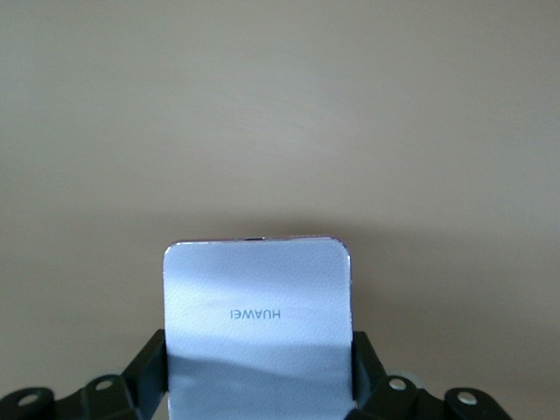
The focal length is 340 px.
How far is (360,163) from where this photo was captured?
0.248m

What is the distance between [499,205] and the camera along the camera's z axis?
0.817ft

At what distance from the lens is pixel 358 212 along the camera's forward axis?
253mm

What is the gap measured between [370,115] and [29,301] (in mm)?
303

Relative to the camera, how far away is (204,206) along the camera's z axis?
0.256 m

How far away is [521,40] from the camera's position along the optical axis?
23.4 centimetres

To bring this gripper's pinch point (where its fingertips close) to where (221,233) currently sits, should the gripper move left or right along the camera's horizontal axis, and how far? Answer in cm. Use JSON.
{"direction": "left", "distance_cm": 3.6}

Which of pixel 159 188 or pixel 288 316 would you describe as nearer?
pixel 288 316

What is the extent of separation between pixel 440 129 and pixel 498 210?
0.075 meters

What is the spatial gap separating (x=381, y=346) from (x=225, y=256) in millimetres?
193

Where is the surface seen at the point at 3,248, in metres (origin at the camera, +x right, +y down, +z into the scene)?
(-0.220, 0.028, 0.265)

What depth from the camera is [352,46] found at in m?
0.238

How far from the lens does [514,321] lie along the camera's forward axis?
0.260m

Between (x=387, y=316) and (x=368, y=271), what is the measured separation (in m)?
0.039

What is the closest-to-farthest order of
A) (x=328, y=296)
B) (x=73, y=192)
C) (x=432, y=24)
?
(x=328, y=296)
(x=432, y=24)
(x=73, y=192)

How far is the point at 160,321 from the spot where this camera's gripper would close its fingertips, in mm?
138

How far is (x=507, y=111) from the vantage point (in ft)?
0.788

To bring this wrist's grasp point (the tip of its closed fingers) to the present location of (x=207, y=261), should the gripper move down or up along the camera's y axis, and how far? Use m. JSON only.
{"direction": "up", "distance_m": 0.045}

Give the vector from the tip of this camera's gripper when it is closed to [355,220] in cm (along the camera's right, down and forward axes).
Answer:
(6.5, -5.7, 8.9)

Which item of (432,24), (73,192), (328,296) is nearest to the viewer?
(328,296)

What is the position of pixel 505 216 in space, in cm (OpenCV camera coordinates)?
(16.5, 0.2, 25.0)

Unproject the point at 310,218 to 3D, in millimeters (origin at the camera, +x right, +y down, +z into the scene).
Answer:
(21, 3, 255)

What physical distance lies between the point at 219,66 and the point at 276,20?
0.052 m

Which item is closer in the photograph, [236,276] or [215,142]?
[236,276]

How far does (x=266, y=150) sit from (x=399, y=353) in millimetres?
189

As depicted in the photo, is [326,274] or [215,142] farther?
[215,142]

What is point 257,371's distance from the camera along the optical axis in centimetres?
12.4
